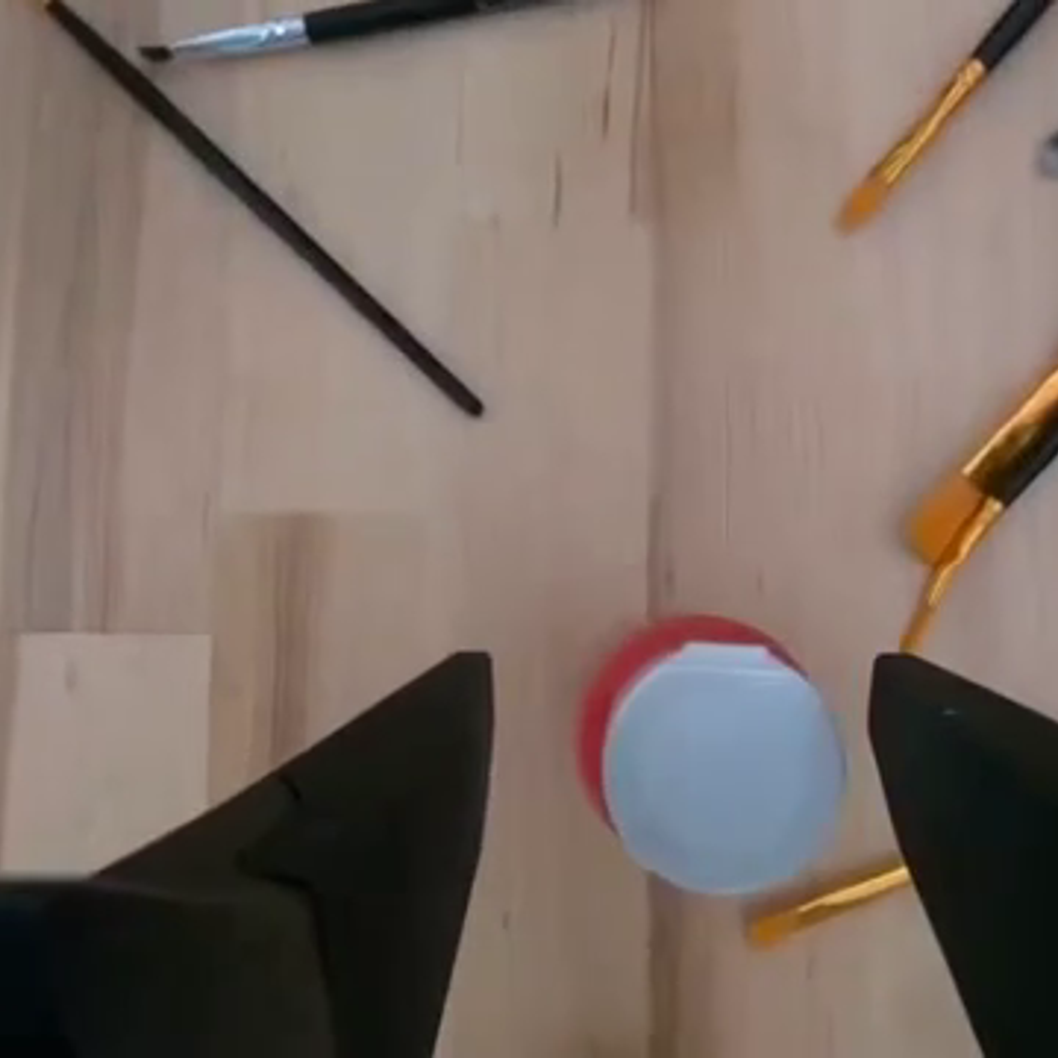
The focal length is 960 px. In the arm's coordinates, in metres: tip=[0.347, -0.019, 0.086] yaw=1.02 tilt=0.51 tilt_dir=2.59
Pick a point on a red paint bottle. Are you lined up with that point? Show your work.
Red paint bottle: at (703, 753)
Spot straight below the gripper: (689, 703)
Gap right in the picture ≈ 0.001 m
Gap up in the picture ≈ -0.005 m
Picture right, in the arm's axes = (cos(yaw), sin(yaw)) = (cos(1.02), sin(1.02)) = (0.523, 0.852)
Picture up, in the arm's axes = (-sin(yaw), cos(yaw)) = (-0.852, 0.523)
Move = gap right * picture right + gap up * picture up = 0.001 * (0.523, 0.852) + (-0.005) * (-0.852, 0.523) = (0.005, -0.002) m
Target = tip + move = (0.347, -0.019) + (0.005, -0.002) = (0.352, -0.021) m
Length of the move = sqrt(0.005^2 + (-0.002)^2) = 0.005 m
Lined up (within 0.02 m)? 0.005 < 0.02, so yes
